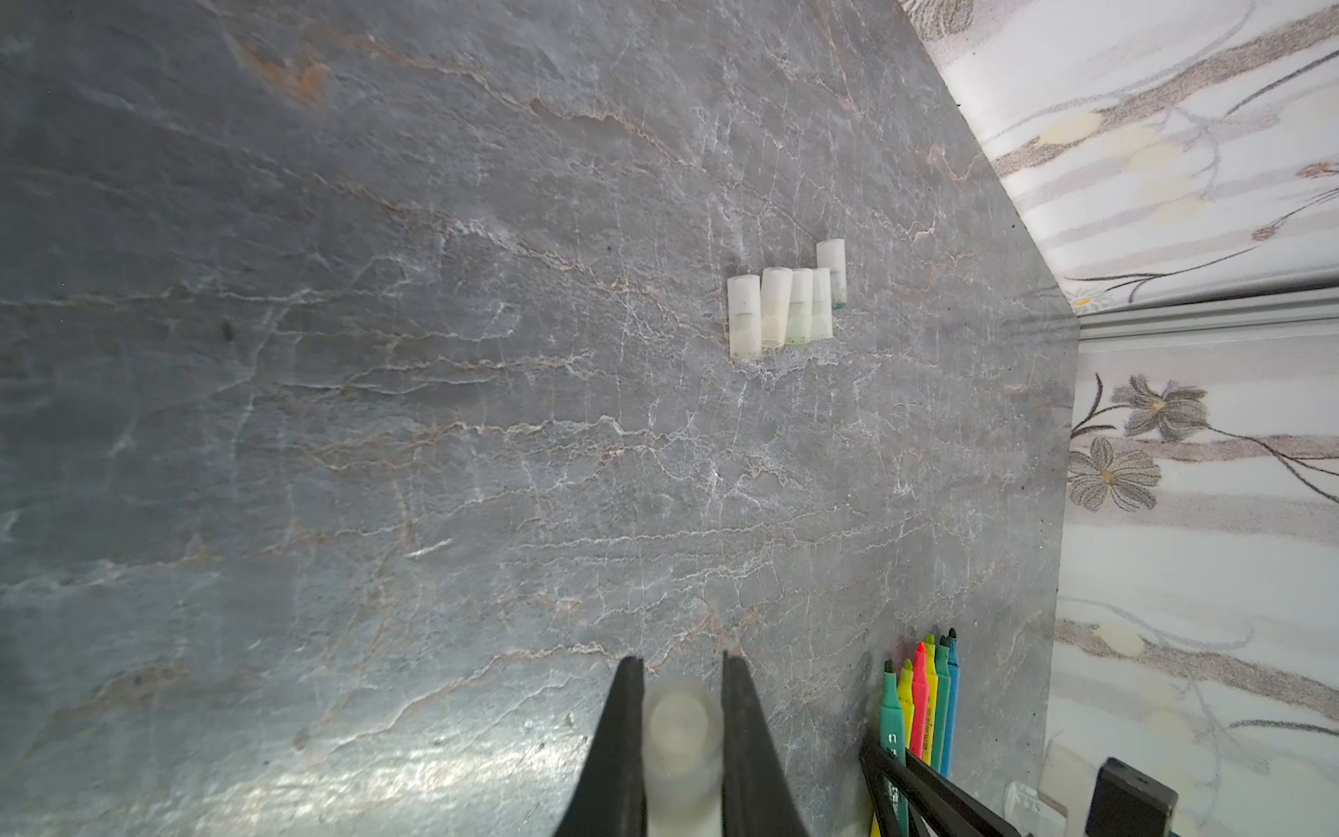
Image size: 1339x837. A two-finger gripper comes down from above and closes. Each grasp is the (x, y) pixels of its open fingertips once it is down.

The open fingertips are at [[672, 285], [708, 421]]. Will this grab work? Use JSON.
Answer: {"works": false, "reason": "misses"}

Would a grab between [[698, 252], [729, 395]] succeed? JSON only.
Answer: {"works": false, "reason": "slips"}

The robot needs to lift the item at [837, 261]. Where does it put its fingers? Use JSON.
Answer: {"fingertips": [[770, 245], [799, 365]]}

